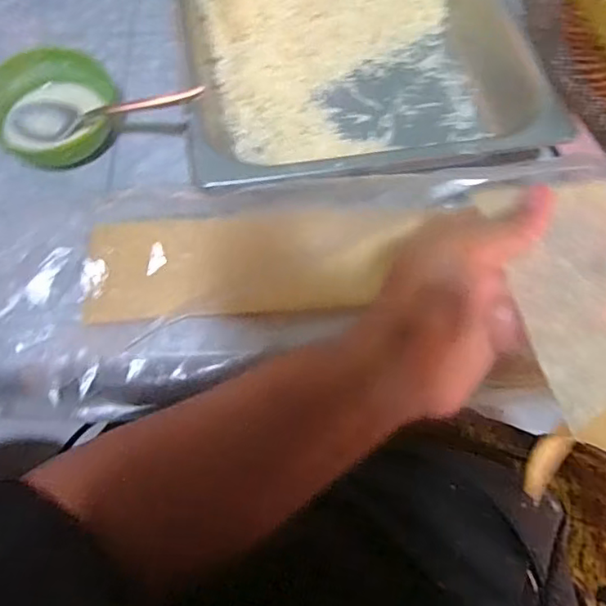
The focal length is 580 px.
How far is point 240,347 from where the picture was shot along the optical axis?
37.5cm

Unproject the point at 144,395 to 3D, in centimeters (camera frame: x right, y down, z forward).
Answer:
(-10.0, 5.4, 37.1)

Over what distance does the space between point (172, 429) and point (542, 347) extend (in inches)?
7.17

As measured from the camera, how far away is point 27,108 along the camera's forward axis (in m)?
0.408

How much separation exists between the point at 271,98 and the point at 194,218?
5.10 inches

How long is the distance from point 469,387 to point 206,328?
17.2cm

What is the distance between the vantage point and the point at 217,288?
0.382 m

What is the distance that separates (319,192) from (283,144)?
0.256 feet

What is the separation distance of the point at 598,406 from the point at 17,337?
333 millimetres

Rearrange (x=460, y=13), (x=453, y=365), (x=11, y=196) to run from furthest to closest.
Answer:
(x=460, y=13) → (x=11, y=196) → (x=453, y=365)

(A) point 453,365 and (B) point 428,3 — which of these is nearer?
(A) point 453,365

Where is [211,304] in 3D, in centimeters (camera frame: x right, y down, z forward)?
(-6.0, -0.2, 38.3)

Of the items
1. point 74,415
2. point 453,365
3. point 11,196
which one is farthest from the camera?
point 11,196

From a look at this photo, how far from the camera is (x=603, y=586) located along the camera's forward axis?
1.609 feet

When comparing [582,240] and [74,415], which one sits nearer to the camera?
[582,240]

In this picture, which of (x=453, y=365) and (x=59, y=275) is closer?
(x=453, y=365)

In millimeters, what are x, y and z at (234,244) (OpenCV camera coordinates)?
(-46, -42, 381)

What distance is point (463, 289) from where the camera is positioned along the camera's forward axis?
248mm

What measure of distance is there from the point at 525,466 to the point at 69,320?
0.324m

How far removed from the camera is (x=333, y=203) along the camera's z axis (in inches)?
14.63

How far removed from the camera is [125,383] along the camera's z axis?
14.56 inches

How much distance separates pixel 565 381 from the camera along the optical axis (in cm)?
29.2

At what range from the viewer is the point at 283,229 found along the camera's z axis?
37.9 cm
